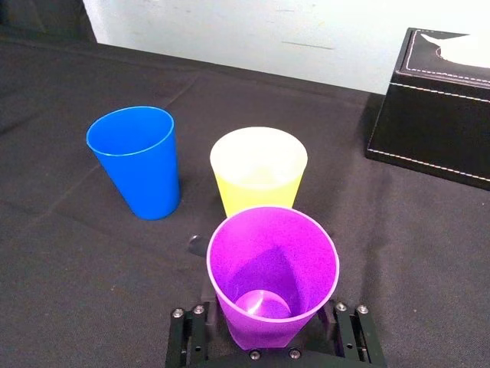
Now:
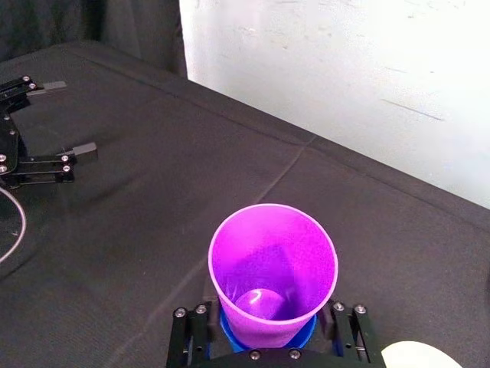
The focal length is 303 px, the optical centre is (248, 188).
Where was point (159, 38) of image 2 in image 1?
[63, 17]
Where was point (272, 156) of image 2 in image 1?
[172, 83]
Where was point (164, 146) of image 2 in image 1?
[67, 90]
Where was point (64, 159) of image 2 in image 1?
out of view
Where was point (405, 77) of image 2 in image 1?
[294, 15]
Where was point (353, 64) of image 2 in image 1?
[250, 13]
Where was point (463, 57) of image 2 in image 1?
out of view
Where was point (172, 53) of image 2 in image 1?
[80, 31]
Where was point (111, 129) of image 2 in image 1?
[12, 85]
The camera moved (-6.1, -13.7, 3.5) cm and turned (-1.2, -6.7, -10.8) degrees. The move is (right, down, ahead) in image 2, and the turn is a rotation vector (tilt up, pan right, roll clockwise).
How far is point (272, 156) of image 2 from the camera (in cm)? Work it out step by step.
Same point in image 1: (172, 83)
Lens distortion: small
With the camera's turn undone = (172, 83) rotated by (1.2, 6.7, 10.8) degrees = (229, 69)
Shift in y = 69 - 156 = -87 px
Pixels from centre = 69 - 188 = -119 px
Depth = (focal length * move down - pixels from centre * move ahead) / shift = (303 * (-13.7) - (-119) * 3.5) / (-87) = (-4151.1 - (-416.5)) / (-87) = -3734.6 / (-87) = 42.9 cm
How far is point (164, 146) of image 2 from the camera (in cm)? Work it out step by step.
Same point in image 1: (67, 90)
Lens distortion: small
With the camera's turn undone = (67, 90) rotated by (1.2, 6.7, 10.8) degrees = (131, 61)
Shift in y = 61 - 146 = -85 px
Pixels from centre = 61 - 188 = -127 px
Depth = (focal length * move down - pixels from centre * move ahead) / shift = (303 * (-13.7) - (-127) * 3.5) / (-85) = (-4151.1 - (-444.5)) / (-85) = -3706.6 / (-85) = 43.6 cm
